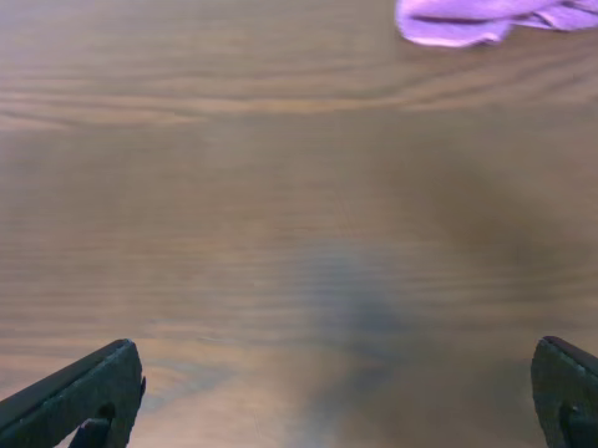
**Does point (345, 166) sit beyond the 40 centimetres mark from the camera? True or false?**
false

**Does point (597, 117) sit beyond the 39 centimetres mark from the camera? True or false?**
false

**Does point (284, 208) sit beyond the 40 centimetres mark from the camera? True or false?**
false

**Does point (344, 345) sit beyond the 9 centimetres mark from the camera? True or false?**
true

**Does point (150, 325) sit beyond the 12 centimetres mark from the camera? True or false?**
true

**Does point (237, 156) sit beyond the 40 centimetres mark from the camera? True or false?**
false

